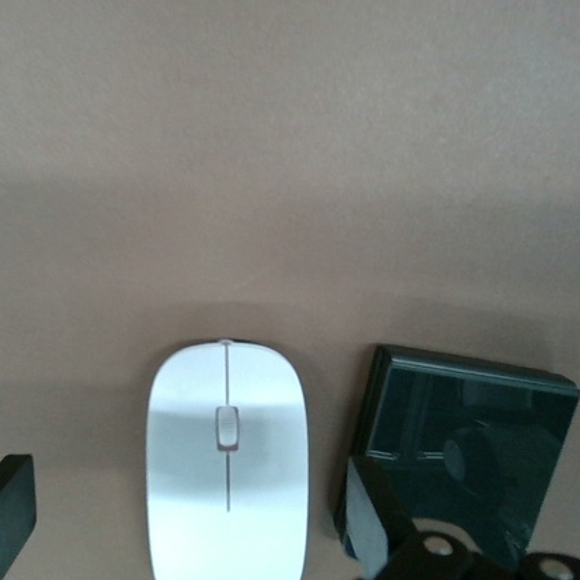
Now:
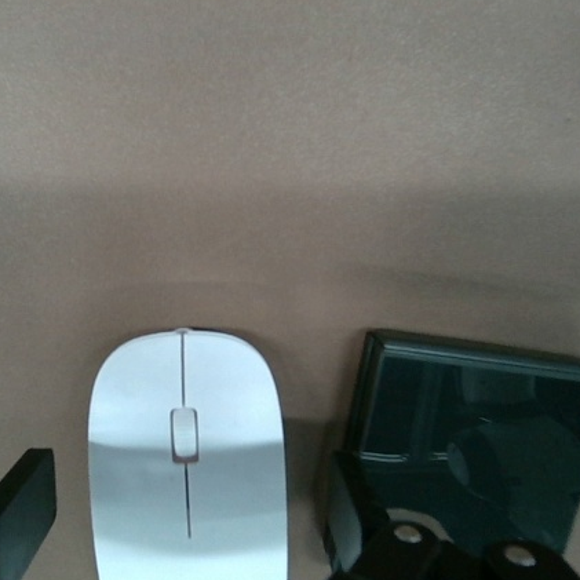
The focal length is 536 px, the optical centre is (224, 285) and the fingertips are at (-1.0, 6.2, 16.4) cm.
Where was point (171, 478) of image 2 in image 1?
[215, 463]
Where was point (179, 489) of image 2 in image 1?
[221, 472]
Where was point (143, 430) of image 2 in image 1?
[194, 423]
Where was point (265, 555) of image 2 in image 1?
[289, 527]
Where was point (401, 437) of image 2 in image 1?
[401, 436]
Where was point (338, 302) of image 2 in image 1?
[353, 321]
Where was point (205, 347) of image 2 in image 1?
[246, 357]
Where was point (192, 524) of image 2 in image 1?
[231, 500]
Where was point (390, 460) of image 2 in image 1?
[387, 458]
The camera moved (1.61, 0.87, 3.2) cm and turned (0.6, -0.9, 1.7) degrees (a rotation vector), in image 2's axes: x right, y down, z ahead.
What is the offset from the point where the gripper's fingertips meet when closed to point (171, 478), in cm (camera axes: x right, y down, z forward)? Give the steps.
In image 1: (215, 463)
Lens distortion: small
Corrected for the turn = (215, 463) rotated by (-0.6, 0.9, -1.7) degrees = (229, 469)
Parallax in x = 229 − 171 = 58 px
Pixels from centre = 229 − 224 = 5 px
Depth = (focal length × move right − pixels from centre × move ahead) ÷ parallax = (536 × 1.61 − 5 × 3.2) ÷ 58 = (862.96 − 16) ÷ 58 = 846.96 ÷ 58 = 14.6 cm
Right of the camera = (x − centre x) × depth ÷ focal length = (171 − 224) × 14.6 ÷ 536 = -1.4 cm
Down from the camera = (y − centre y) × depth ÷ focal length = (478 − 285) × 14.6 ÷ 536 = 5.3 cm
From the fingertips = (right, down, depth) − fingertips = (-1.4, 5.3, 14.6) − (-1.0, 6.2, 16.4) = (-0.4, -0.9, -1.8) cm
If I closed now, would that point be between the fingertips? maybe
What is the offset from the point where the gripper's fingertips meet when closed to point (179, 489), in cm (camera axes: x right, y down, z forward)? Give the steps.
In image 1: (221, 472)
Lens distortion: small
Corrected for the turn = (221, 472) rotated by (-0.6, 0.9, -1.7) degrees = (235, 478)
Parallax in x = 235 − 179 = 56 px
Pixels from centre = 235 − 224 = 11 px
Depth = (focal length × move right − pixels from centre × move ahead) ÷ parallax = (536 × 1.61 − 11 × 3.2) ÷ 56 = (862.96 − 35.2) ÷ 56 = 827.76 ÷ 56 = 14.8 cm
Right of the camera = (x − centre x) × depth ÷ focal length = (179 − 224) × 14.8 ÷ 536 = -1.2 cm
Down from the camera = (y − centre y) × depth ÷ focal length = (489 − 285) × 14.8 ÷ 536 = 5.6 cm
From the fingertips = (right, down, depth) − fingertips = (-1.2, 5.6, 14.8) − (-1.0, 6.2, 16.4) = (-0.2, -0.6, -1.6) cm
If I closed now, would that point be between the fingertips? yes
